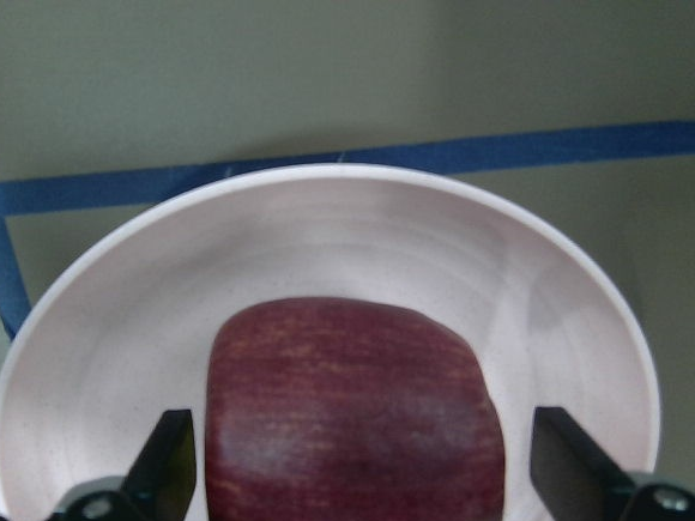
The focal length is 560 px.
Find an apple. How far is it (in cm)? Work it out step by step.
Pixel: (355, 458)
Edge pixels: (205, 435), (501, 435)
Span in pixels = 501 - 205 = 296 px
Actual span ~ 6.1 cm
Depth = focal length * actual span / span in pixels = 560 * 6.1 / 296 = 11.5 cm
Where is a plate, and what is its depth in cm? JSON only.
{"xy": [110, 352], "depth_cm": 16.9}
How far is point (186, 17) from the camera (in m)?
0.142
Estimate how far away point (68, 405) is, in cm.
17.1
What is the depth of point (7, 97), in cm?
14.8
